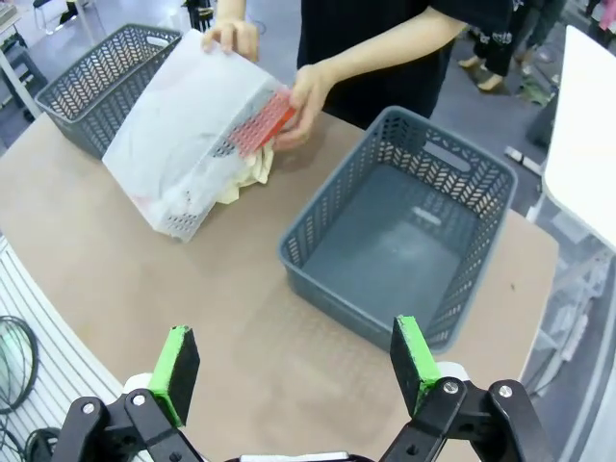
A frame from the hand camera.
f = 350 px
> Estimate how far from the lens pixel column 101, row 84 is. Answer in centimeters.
about 68.8 cm
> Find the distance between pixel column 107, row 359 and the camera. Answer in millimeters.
about 445 mm
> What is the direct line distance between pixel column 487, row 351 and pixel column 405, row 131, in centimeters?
about 35.8 cm
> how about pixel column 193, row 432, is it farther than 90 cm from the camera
no
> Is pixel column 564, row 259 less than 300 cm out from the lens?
yes
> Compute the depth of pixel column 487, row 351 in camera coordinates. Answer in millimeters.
about 452 mm
